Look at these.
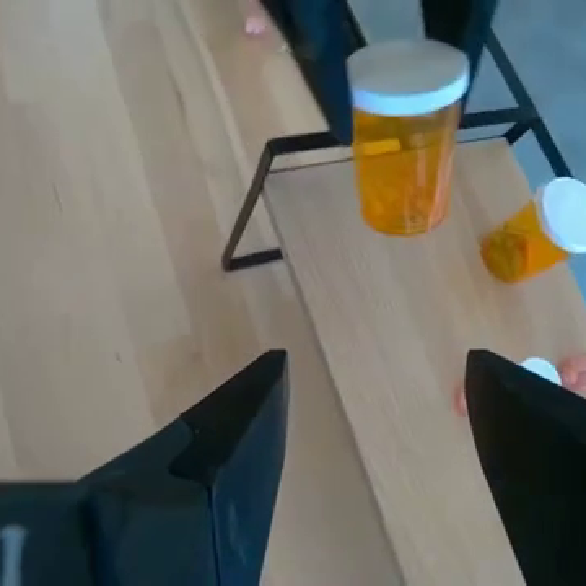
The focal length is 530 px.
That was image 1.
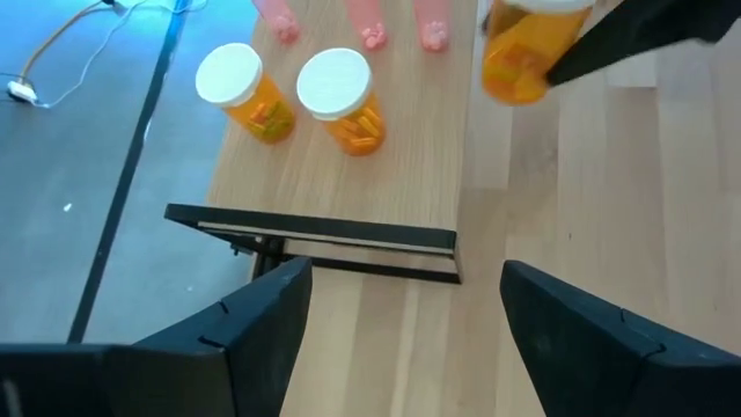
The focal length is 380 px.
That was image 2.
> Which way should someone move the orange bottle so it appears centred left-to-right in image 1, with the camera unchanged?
left
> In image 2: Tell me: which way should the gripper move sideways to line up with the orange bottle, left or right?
right
